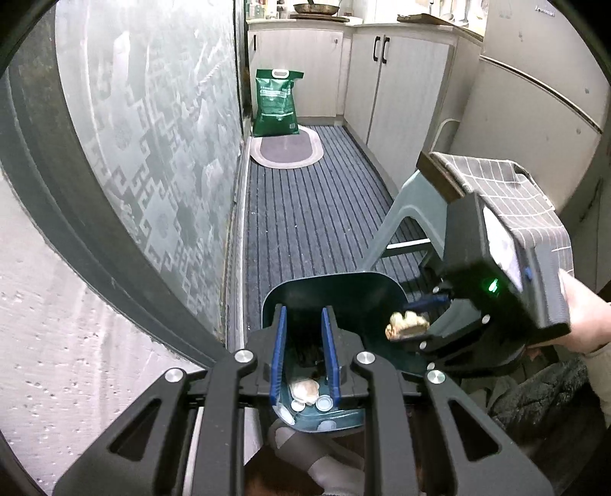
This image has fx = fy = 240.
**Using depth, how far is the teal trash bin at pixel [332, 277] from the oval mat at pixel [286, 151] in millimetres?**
974 millimetres

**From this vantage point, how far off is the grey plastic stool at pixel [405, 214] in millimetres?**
353 millimetres

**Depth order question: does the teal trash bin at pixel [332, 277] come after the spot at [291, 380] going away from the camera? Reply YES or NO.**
NO

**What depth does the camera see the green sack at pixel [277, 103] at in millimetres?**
1126 millimetres

